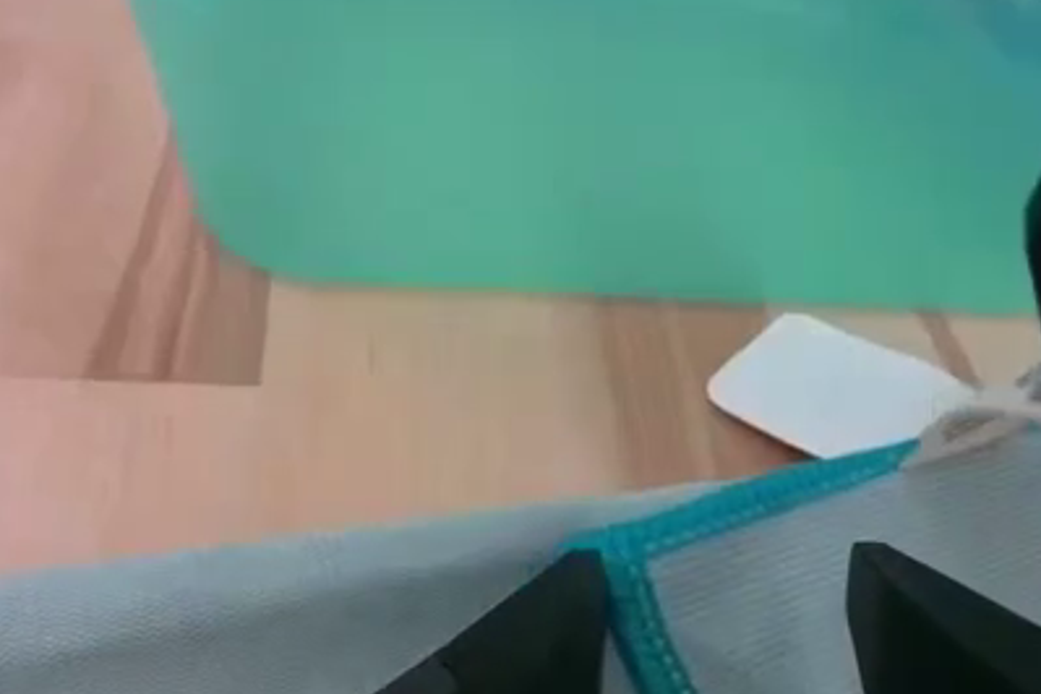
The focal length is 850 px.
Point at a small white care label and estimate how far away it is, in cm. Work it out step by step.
Position in the image: (841, 397)
Opposite edges: (733, 356), (923, 429)
Span in pixels = sqrt((923 - 733)**2 + (429 - 356)**2) = 204 px
Actual span ~ 3.5 cm
Distance = focal length * actual span / span in pixels = 850 * 3.5 / 204 = 14.6 cm
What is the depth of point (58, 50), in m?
0.132
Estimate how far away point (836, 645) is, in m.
0.122
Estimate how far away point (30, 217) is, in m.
0.113
